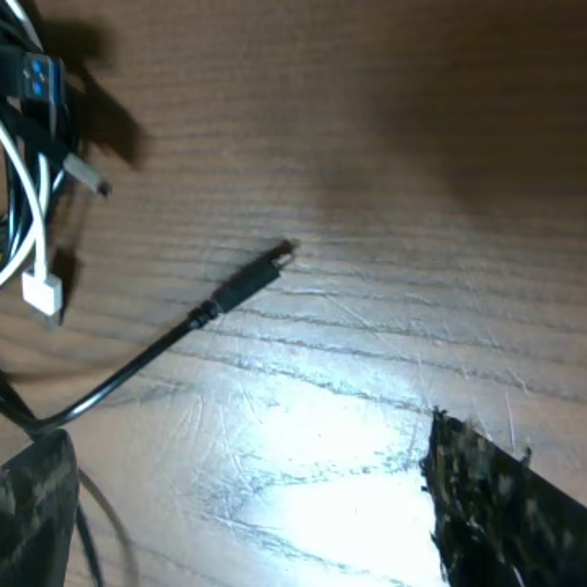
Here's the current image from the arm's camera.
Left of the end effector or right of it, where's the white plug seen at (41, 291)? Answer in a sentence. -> To center on the white plug seen at (41, 291), the arm must translate left.
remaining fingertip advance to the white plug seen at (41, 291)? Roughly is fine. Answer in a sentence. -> Only counting the approach direction, the white plug seen at (41, 291) is forward of the fingertip plane by 102 mm.
